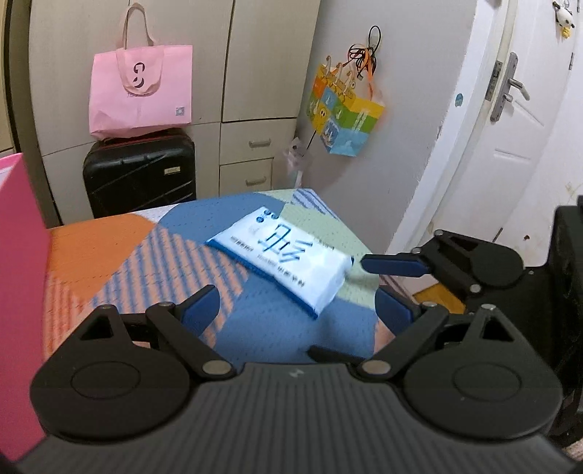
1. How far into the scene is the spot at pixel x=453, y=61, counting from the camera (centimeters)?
48.6 centimeters
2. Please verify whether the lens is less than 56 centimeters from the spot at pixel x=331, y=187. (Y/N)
N
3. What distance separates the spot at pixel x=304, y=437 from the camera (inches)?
1.5 inches
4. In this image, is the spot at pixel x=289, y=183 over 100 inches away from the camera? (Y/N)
N
